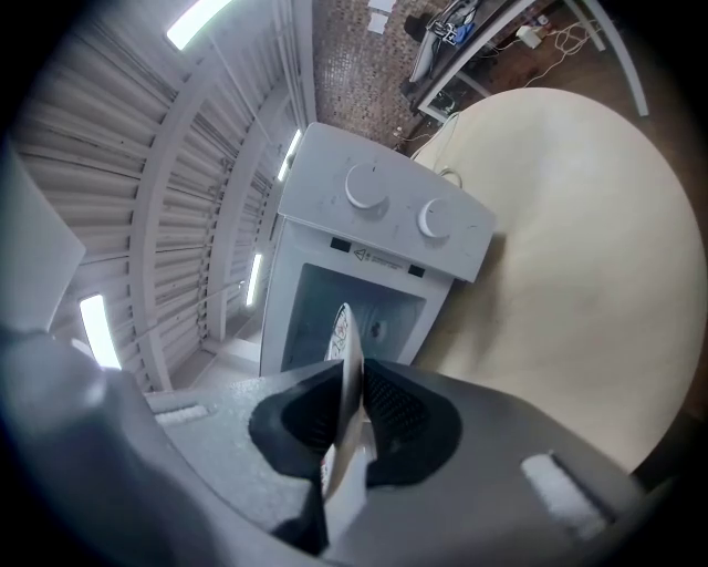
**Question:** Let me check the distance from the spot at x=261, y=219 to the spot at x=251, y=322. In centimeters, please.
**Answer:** The Euclidean distance from the spot at x=261, y=219 to the spot at x=251, y=322 measures 269.5 centimeters.

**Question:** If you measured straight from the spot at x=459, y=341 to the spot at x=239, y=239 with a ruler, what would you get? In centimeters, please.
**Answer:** The straight-line distance between the spot at x=459, y=341 and the spot at x=239, y=239 is 414.8 centimeters.

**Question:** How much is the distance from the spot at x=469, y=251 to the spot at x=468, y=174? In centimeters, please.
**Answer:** Straight-line distance, the spot at x=469, y=251 to the spot at x=468, y=174: 20.9 centimeters.

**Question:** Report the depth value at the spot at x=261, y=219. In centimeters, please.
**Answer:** From the lens, the spot at x=261, y=219 is about 390.3 centimeters away.

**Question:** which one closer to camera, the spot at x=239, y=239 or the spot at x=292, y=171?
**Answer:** Depth-wise, of the spot at x=239, y=239 and the spot at x=292, y=171, the nearer is the spot at x=292, y=171.

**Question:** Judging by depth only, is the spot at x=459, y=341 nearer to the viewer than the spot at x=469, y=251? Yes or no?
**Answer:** no

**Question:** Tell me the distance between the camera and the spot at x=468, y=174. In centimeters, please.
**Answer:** The camera is separated from the spot at x=468, y=174 by 25.8 centimeters.

